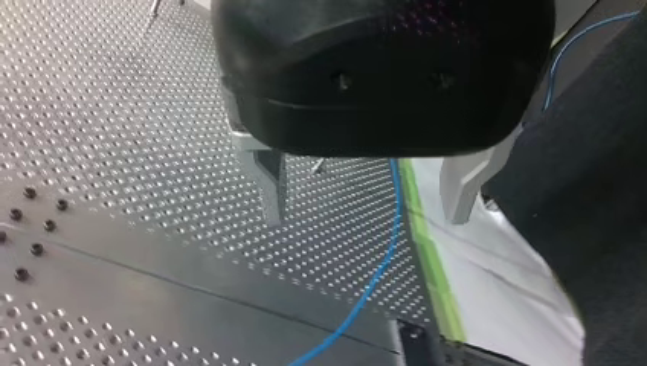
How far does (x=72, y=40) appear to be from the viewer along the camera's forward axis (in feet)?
2.183

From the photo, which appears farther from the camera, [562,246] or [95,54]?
[562,246]

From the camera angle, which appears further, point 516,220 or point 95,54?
point 516,220

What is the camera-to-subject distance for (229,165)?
0.664 meters

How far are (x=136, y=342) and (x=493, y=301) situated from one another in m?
0.610

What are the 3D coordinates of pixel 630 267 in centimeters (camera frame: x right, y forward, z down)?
(61.1, 93.9, 14.2)

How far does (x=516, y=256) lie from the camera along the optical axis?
99.9 centimetres

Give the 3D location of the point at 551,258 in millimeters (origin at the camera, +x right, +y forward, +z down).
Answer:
(508, 1061, 139)

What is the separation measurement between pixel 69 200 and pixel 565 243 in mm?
982

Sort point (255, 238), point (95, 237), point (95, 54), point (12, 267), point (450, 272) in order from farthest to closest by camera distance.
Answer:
point (450, 272)
point (95, 54)
point (255, 238)
point (95, 237)
point (12, 267)

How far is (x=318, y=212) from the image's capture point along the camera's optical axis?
70.2 centimetres

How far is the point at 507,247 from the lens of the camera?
101.1 centimetres

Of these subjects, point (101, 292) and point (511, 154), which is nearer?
point (101, 292)

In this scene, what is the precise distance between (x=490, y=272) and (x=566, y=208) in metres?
0.309

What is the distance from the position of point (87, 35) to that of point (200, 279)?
44.2cm

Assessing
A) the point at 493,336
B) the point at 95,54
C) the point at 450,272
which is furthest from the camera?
the point at 450,272

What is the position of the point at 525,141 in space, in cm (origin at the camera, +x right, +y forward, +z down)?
(48.1, 113.6, -13.8)

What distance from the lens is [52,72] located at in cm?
59.5

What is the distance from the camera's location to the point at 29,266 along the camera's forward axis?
1.335 ft

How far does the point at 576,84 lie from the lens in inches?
42.04

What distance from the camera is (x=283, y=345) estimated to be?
0.494 metres

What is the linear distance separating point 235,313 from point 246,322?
0.59 inches

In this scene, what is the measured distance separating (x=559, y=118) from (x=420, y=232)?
0.513 metres
